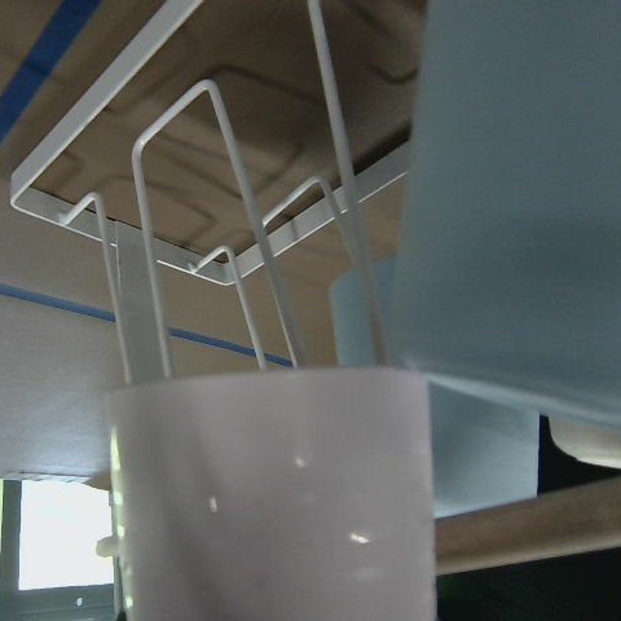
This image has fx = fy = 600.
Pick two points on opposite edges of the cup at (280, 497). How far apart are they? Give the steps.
True size ~ 6.2 cm
Opposite edges: (115, 502), (431, 493)
Size in pixels = sqrt((431 - 115)**2 + (502 - 493)**2) = 316 px
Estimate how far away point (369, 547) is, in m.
0.101
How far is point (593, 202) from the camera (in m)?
0.076
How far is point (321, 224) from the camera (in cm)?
30.2
